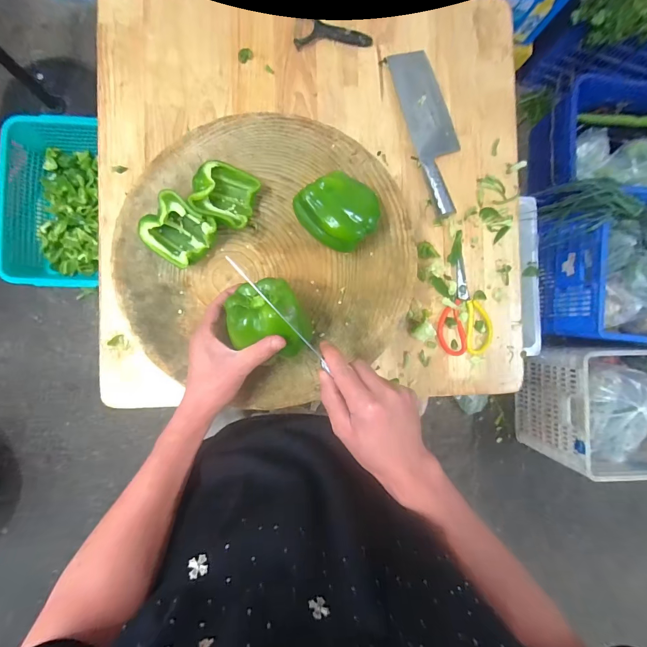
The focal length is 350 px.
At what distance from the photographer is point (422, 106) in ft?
2.124

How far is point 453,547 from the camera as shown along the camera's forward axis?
318mm

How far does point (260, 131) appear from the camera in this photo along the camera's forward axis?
484 mm

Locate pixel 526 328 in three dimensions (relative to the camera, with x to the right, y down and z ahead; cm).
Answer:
(72.4, 1.6, 123.5)

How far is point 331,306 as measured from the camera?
49.5 centimetres

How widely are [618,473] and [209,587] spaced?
1.426 m

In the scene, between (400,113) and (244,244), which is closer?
(244,244)

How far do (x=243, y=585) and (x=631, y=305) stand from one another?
4.700 feet

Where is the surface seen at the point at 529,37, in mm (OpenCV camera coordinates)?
(685, -955, 1141)

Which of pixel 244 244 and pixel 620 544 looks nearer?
pixel 244 244

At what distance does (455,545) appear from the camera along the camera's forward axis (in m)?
0.320

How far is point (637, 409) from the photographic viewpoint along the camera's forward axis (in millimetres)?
1074

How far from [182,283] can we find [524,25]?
4.500ft

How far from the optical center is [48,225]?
2.848 feet

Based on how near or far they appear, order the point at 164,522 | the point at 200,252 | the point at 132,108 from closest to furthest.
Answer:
the point at 164,522 < the point at 200,252 < the point at 132,108

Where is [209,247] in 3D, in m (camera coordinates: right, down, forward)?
(-0.151, -0.102, 0.457)

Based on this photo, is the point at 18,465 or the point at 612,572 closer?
the point at 18,465

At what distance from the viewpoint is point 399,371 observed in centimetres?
64.7

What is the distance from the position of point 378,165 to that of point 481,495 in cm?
135.5

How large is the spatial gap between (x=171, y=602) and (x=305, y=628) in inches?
3.71

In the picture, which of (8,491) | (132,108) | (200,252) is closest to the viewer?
(200,252)

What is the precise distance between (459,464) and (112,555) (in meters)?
1.323

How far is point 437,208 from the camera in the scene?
63.3 centimetres
